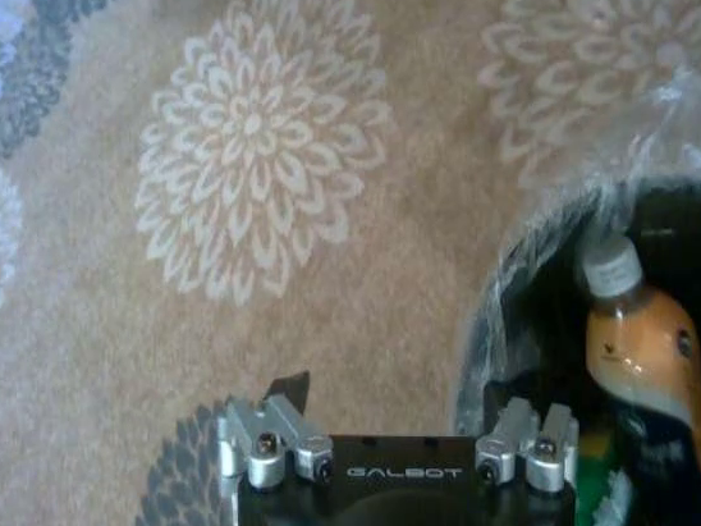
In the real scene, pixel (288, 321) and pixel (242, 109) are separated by 32.3 centimetres, point to point.
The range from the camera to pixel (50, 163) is 88.9 centimetres.
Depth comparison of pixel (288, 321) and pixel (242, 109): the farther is pixel (242, 109).
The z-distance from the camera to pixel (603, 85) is 51.4 centimetres.
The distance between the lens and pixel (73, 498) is 64.4 centimetres.
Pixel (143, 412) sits 64.1 centimetres from the camera.
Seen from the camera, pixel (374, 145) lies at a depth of 63.0 centimetres.
